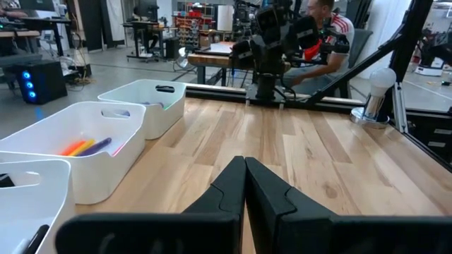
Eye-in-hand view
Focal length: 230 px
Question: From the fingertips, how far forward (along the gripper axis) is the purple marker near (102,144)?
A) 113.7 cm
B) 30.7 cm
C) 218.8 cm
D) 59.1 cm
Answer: B) 30.7 cm

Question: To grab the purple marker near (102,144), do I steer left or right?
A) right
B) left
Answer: B) left

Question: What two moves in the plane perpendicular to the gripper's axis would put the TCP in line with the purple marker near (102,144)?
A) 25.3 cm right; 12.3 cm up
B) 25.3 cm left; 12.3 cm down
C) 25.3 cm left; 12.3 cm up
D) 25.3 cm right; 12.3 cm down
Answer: B) 25.3 cm left; 12.3 cm down

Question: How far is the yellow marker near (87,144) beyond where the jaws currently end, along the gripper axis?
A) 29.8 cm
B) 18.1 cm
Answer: A) 29.8 cm

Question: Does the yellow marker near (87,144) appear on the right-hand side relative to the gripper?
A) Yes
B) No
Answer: B) No

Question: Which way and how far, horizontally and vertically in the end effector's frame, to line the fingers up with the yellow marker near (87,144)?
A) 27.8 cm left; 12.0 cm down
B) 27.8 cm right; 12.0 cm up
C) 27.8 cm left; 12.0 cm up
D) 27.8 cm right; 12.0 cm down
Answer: A) 27.8 cm left; 12.0 cm down

